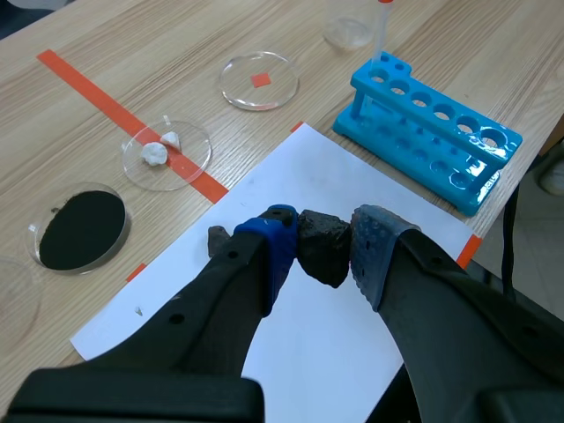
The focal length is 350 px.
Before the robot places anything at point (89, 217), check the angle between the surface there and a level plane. 3°
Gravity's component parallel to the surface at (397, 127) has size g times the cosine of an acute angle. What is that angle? 88°
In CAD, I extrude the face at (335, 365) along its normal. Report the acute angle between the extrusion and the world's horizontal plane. 89°
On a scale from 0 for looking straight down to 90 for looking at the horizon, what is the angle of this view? 28°
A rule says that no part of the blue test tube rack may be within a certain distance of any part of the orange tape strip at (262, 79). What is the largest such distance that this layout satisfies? 98mm
